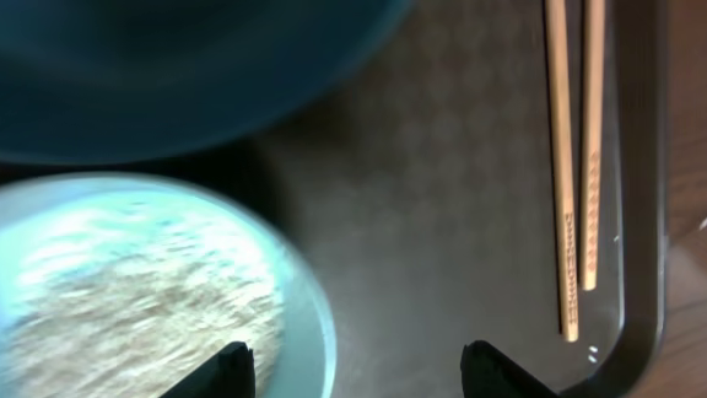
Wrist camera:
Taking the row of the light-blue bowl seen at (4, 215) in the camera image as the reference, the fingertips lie below it.
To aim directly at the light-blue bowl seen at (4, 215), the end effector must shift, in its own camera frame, up.
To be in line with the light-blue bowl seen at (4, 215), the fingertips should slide 110 millimeters left.
